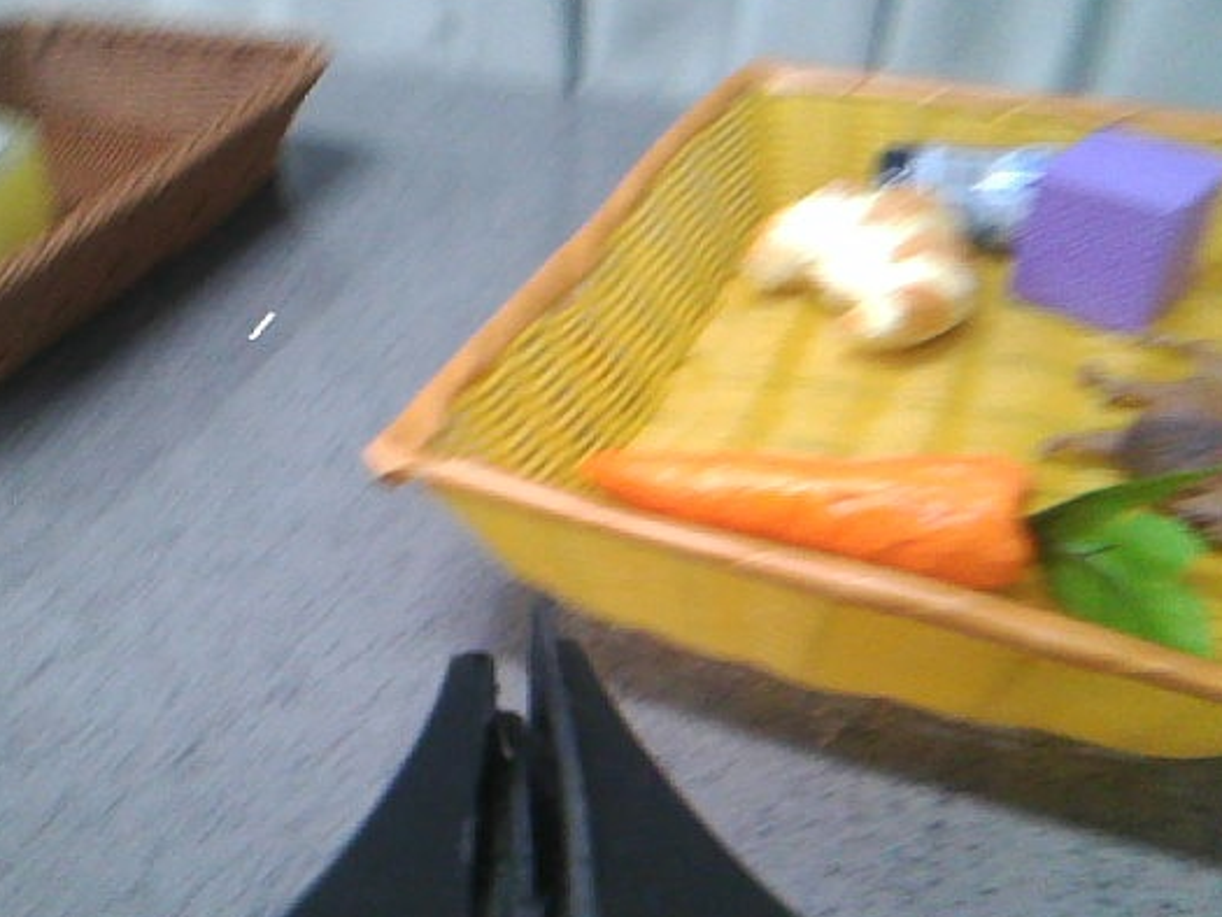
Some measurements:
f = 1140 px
Query: What gripper opening do I need for the purple block?
1) 10.9 cm
2) 7.1 cm
3) 16.7 cm
Result: 2) 7.1 cm
Query: Determine whether the yellow basket at pixel (638, 343) or the brown wicker basket at pixel (164, 122) is closer to the camera.
1) the brown wicker basket
2) the yellow basket
Result: 2) the yellow basket
